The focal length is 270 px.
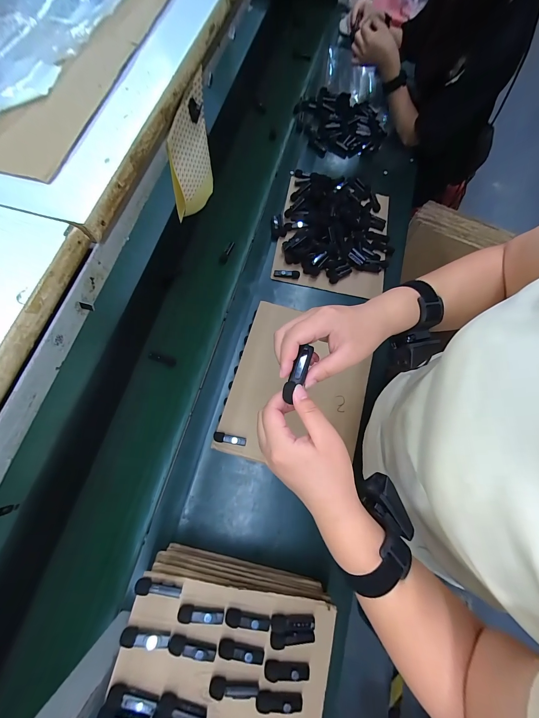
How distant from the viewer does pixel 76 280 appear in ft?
0.653

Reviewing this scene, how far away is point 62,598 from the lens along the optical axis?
1.695ft

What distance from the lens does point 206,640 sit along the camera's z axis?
1.272 ft

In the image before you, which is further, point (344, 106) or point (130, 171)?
point (344, 106)

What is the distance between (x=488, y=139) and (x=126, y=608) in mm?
1563

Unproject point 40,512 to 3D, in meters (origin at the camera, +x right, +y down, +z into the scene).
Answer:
(-0.483, 0.324, 0.576)

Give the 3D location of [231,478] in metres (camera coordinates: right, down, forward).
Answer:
(-0.078, 0.245, 0.563)

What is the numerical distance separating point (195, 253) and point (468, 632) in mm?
726

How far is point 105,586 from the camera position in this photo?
1.807ft

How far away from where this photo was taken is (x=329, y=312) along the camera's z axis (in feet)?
0.879

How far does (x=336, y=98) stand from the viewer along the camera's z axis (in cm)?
86.2

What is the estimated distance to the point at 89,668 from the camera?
36.2 cm

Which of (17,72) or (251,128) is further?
(251,128)

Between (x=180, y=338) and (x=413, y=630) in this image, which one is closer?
(x=413, y=630)

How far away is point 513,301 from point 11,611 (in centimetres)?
85.3

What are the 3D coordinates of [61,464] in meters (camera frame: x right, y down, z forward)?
(-0.480, 0.242, 0.629)

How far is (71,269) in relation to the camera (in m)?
0.188

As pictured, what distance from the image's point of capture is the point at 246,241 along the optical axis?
747mm

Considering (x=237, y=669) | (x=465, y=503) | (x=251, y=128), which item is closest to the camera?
(x=465, y=503)

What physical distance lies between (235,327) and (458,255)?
70.3 cm

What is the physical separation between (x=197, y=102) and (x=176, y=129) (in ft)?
0.190

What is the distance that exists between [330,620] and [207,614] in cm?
19.0

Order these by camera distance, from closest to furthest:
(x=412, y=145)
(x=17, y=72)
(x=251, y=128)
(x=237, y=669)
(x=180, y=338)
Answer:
(x=17, y=72) < (x=237, y=669) < (x=180, y=338) < (x=412, y=145) < (x=251, y=128)
